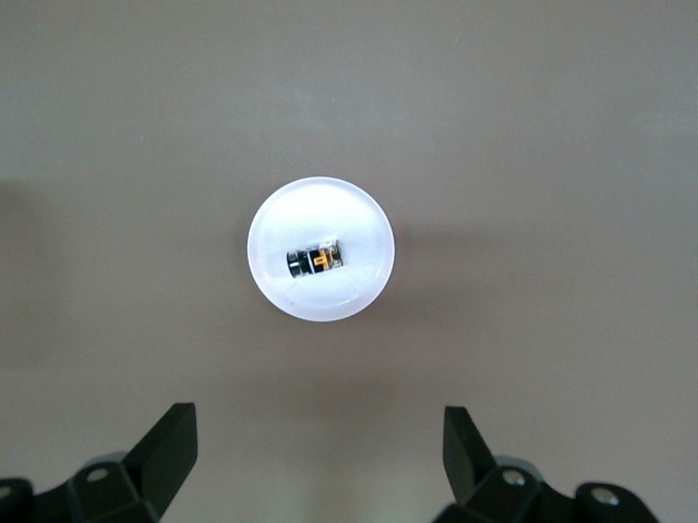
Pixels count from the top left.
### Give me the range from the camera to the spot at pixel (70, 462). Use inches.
Somewhere near 24.2 in.

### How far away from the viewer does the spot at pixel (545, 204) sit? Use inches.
Roughly 21.3 in from the viewpoint.

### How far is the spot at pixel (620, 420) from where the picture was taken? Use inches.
About 23.8 in.

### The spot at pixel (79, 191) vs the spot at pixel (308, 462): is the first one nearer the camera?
Yes.

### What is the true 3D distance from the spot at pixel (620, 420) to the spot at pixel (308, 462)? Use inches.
Roughly 18.0 in in a straight line.

